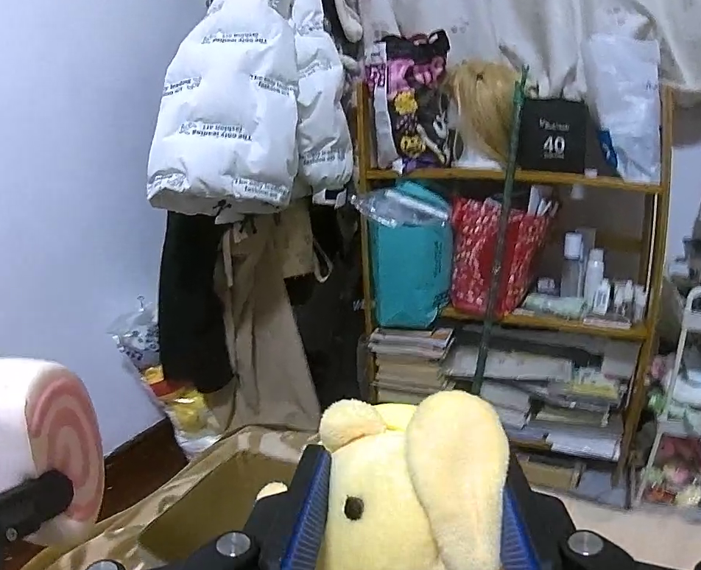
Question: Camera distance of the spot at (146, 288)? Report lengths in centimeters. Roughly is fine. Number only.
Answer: 121

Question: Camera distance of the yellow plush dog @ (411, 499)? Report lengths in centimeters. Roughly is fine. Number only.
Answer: 10

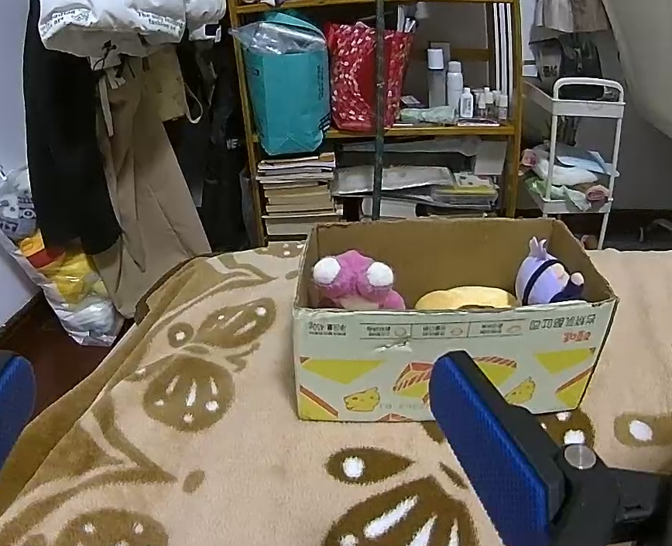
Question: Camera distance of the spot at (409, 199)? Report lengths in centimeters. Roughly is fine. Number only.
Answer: 123

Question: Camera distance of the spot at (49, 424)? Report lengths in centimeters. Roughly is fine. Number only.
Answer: 42

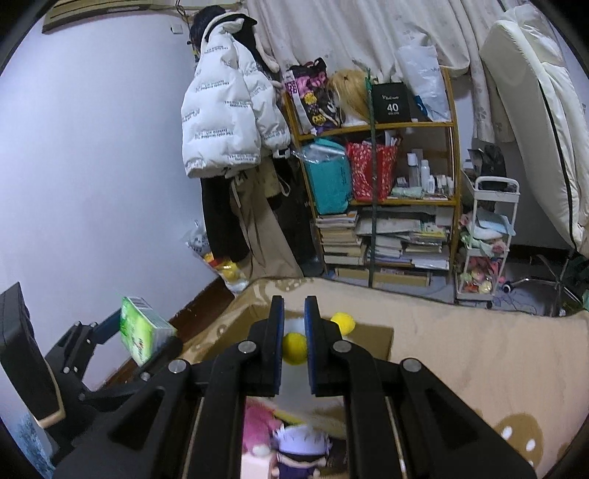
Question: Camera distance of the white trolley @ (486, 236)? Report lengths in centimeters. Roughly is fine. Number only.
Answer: 63

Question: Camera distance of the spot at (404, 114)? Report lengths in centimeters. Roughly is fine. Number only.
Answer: 69

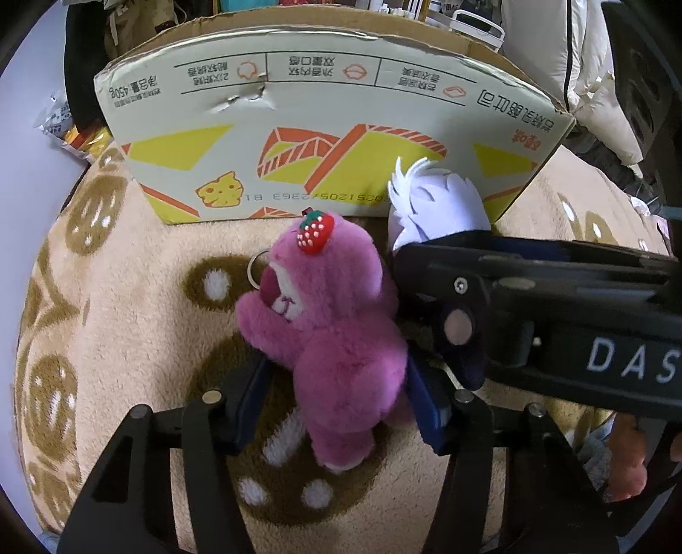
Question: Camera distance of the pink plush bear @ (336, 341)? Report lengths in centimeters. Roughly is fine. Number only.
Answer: 9

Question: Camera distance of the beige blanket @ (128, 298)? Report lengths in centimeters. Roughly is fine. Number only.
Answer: 13

